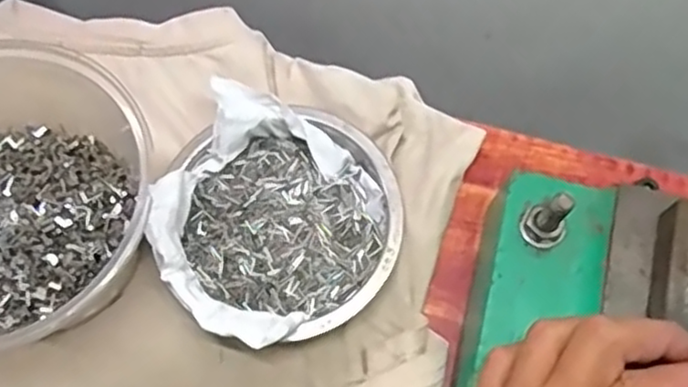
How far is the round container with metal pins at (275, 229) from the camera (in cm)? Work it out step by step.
Edges: (162, 177), (376, 295)
True size ≈ 12.4 cm
Apparent size = sqrt((376 - 162)^2 + (295 - 177)^2) = 244 px
Focal length ≈ 690 px
Distance from the camera = focal length * true size / apparent size = 690 * 12.4 / 244 = 35.1 cm
